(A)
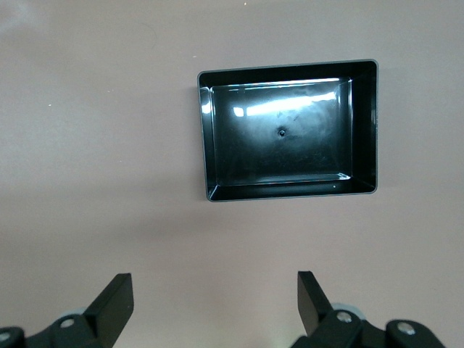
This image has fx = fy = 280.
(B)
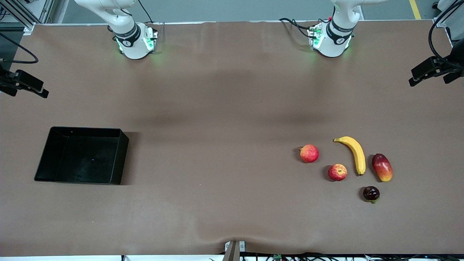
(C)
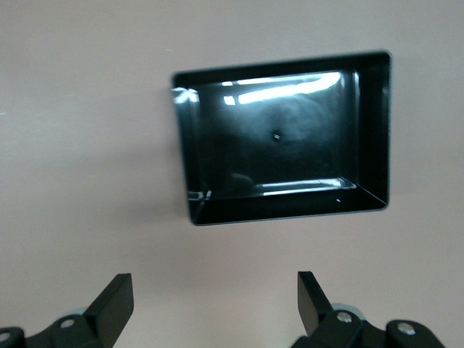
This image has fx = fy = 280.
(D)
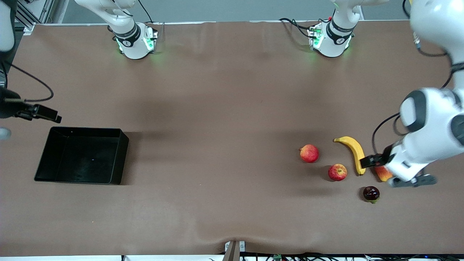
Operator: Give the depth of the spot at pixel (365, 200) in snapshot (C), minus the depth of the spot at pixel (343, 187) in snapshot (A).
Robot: -9.4 cm
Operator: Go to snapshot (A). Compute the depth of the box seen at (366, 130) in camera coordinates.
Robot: 55.3 cm
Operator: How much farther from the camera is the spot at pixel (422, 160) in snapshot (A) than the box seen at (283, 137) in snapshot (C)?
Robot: 8.1 cm
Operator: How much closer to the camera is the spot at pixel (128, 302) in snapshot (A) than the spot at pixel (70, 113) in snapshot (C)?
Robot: 38.4 cm
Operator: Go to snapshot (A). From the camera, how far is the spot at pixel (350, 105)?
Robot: 59.7 cm
